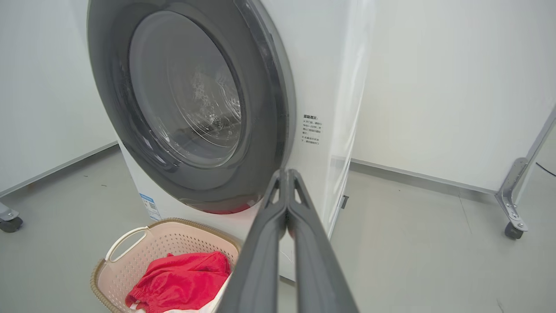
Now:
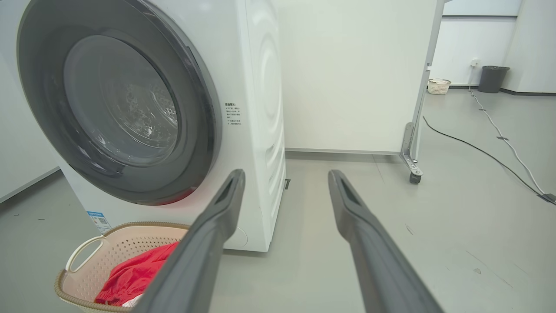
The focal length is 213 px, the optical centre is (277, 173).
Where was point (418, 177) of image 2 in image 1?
[520, 232]
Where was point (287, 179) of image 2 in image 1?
[345, 195]
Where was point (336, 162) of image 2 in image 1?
[408, 187]
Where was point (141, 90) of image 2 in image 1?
[208, 83]
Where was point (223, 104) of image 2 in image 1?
[301, 114]
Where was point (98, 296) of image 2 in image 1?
[131, 292]
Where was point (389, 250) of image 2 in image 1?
on the gripper
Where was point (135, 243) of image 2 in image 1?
[177, 239]
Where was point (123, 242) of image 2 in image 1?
[166, 236]
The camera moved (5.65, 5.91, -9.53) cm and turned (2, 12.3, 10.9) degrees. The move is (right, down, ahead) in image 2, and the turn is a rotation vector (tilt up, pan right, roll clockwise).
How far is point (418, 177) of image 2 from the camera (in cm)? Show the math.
In image 1: (520, 232)
Lens distortion: too large to triangulate
Estimated depth ≈ 87.9 cm
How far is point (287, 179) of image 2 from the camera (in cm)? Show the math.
In image 1: (345, 195)
Lens distortion: small
With the camera's turn undone = (345, 195) rotated by (-2, -12.3, -10.9) degrees = (301, 193)
Disparity in x = 301 - 287 = 14 px
Pixels from centre = 301 - 277 = 24 px
Depth = (focal length * move right - pixels from centre * move ahead) / disparity = (213 * 5.65 - 24 * (-9.53)) / 14 = (1203.45 - (-228.72)) / 14 = 1432.17 / 14 = 102.3 cm
